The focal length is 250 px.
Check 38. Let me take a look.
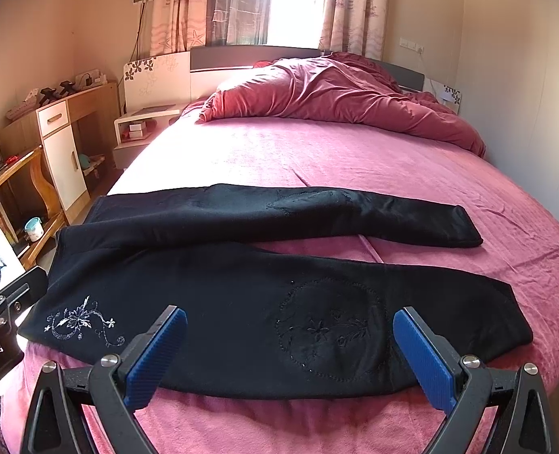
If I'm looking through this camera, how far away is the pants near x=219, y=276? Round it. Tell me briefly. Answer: Depth: 0.31 meters.
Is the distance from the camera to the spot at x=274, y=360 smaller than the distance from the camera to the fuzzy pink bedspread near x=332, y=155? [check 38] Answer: Yep
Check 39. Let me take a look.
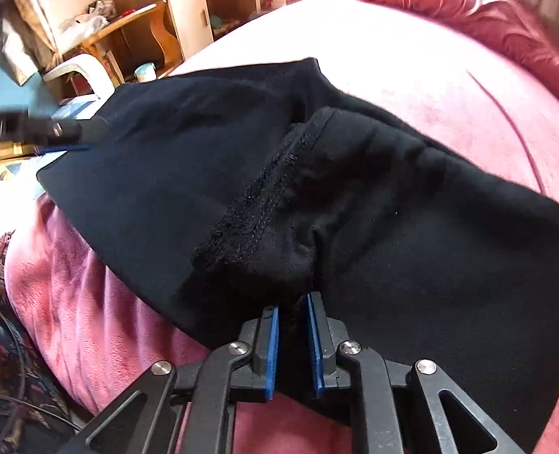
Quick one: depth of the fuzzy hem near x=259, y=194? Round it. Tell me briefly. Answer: 0.11 meters.
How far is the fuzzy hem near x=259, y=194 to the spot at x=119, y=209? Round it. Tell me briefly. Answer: About 0.12 meters, straight-line.
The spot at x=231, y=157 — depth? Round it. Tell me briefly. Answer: I'd estimate 0.17 meters.
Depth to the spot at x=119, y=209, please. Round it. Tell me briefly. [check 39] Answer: Around 0.16 meters.
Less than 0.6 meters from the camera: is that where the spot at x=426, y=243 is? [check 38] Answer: Yep
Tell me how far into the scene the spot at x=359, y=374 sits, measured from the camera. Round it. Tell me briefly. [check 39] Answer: 0.06 meters, roughly.
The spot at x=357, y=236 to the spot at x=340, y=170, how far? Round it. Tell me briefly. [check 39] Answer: About 0.04 meters apart.
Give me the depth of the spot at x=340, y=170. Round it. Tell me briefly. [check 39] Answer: Depth: 0.13 meters.
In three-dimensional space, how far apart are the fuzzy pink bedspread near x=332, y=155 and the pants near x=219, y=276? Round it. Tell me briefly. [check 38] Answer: Straight line: 0.52 meters.
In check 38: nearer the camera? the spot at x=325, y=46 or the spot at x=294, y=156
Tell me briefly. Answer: It's the spot at x=294, y=156.
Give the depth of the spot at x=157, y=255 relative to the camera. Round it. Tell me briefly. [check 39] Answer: Looks like 0.13 meters.
